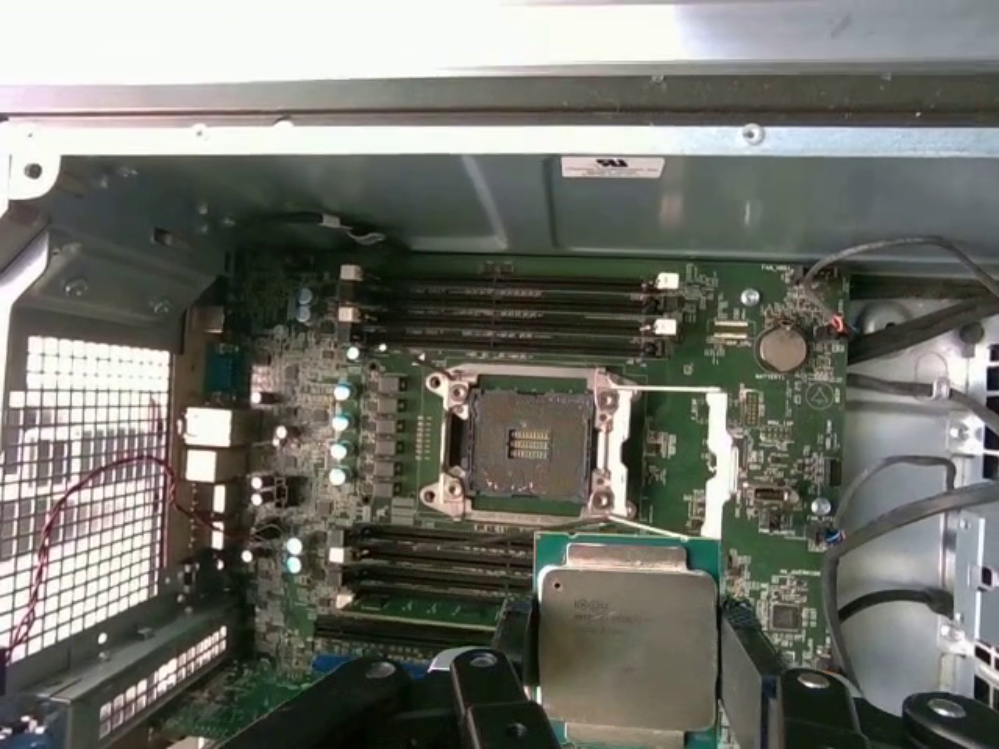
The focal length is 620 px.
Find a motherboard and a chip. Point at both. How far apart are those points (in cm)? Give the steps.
Motherboard: pixel (459, 404), depth: about 29.4 cm
Chip: pixel (528, 440), depth: about 29.1 cm
Difference across the image: about 3.6 cm
Depth difference = 29.4 - 29.1 = 0.3 cm
Straight-line distance = sqrt(difference across the image^2 + depth difference^2) = sqrt(3.6^2 + 0.3^2) = 3.6 cm
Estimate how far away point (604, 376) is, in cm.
28.6
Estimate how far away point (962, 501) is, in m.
0.205
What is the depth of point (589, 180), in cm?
19.7
